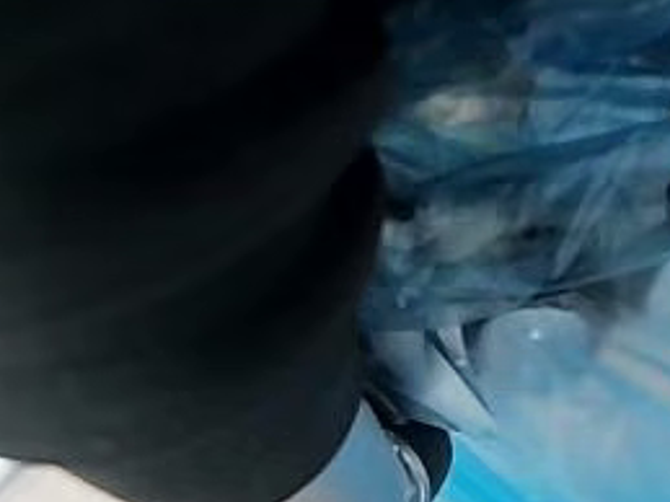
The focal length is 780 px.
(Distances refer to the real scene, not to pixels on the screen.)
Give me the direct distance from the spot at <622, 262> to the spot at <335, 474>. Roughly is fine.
44 mm

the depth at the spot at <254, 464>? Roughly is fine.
73 mm

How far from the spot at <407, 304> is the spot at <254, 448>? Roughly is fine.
29 mm

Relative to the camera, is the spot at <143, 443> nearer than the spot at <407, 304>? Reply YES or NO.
YES

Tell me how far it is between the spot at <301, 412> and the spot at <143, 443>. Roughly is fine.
13 mm

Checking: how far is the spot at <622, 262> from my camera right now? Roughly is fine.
94 mm

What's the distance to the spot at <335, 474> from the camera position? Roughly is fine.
81 mm

